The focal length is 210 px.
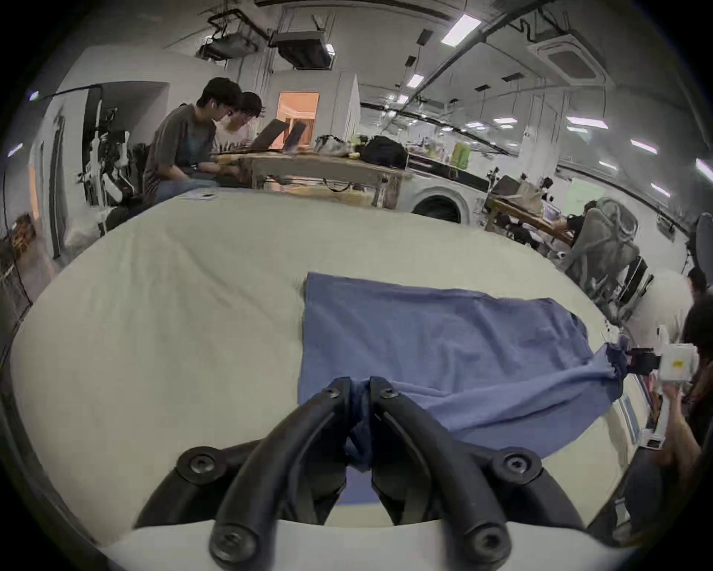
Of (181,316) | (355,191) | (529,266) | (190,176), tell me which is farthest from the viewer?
(355,191)

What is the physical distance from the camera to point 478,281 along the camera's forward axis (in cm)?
46.7

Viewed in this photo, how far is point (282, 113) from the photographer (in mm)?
4242

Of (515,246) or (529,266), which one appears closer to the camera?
(529,266)

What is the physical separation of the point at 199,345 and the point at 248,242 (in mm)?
277

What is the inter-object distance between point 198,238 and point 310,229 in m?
0.28

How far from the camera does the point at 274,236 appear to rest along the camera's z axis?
455mm

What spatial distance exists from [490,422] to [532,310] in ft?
0.97

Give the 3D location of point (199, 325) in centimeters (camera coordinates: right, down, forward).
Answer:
(-20.3, 5.0, 22.1)

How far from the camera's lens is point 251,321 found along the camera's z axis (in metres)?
0.25

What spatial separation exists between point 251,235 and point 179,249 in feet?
0.56

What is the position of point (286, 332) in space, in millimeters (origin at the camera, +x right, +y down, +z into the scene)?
(-86, 57, 248)

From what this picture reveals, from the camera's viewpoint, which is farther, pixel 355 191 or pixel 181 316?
pixel 355 191

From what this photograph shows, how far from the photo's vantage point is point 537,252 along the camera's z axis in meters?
0.98

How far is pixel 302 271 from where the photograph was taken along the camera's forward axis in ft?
1.19

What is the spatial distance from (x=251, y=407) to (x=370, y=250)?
0.40 meters

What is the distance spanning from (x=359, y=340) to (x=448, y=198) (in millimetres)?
1235

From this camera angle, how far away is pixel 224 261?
13.38 inches

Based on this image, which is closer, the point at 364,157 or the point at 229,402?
the point at 229,402

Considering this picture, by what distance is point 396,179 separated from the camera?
1.09 m

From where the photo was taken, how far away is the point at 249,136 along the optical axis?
1191mm

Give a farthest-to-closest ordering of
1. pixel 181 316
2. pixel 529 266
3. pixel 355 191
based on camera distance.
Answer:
pixel 355 191, pixel 529 266, pixel 181 316

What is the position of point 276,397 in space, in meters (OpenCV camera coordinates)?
(-0.079, 0.109, 0.180)
